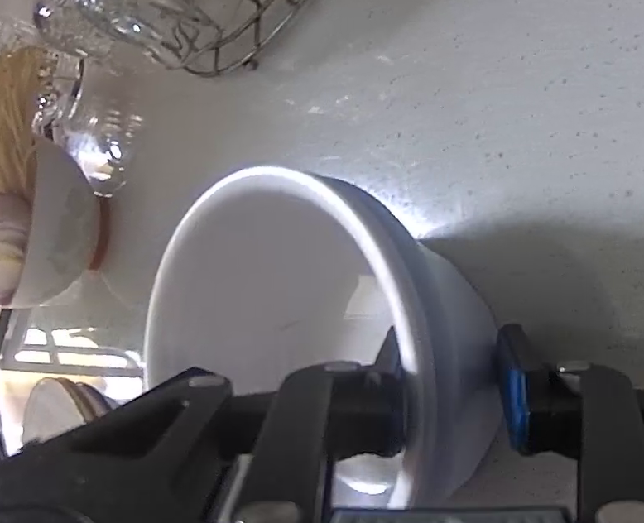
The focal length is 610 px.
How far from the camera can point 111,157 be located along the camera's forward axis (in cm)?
41.7

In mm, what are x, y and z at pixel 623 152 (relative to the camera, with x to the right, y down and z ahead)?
(83, -30, 153)

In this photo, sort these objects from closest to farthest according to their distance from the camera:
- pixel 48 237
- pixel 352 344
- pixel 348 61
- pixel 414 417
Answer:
pixel 414 417
pixel 352 344
pixel 348 61
pixel 48 237

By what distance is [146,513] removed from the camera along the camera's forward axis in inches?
2.40

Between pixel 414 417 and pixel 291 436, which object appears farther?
pixel 414 417

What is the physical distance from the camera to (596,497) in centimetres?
5.9

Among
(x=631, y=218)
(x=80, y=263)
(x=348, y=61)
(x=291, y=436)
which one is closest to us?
(x=291, y=436)

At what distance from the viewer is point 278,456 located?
74mm

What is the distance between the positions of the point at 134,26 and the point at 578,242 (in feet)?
0.679

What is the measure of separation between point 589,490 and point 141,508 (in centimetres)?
4.9

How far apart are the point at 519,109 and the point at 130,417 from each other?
5.79 inches

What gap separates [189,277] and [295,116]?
0.108 m

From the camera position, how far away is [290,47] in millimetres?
271

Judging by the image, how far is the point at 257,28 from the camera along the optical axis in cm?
28.3

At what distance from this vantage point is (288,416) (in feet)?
0.277

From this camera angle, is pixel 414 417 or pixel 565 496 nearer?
pixel 414 417

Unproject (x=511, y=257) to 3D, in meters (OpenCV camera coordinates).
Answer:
(0.057, -0.001, 0.178)

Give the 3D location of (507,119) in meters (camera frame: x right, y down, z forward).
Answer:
(0.058, -0.045, 0.182)

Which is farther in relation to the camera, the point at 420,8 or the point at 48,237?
the point at 48,237

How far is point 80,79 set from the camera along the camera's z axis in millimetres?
499

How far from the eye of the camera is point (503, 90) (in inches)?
7.27

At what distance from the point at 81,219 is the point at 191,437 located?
32.5cm

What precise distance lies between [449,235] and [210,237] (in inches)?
3.02
